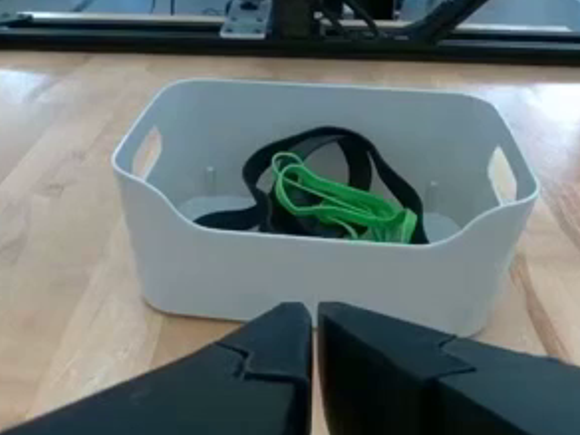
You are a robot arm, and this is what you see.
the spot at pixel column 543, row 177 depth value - 0.483 meters
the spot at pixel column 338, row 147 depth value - 0.399 meters
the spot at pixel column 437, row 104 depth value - 0.391 meters
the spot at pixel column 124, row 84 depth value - 0.623 meters
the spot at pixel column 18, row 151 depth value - 0.489 meters
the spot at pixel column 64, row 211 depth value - 0.416 meters
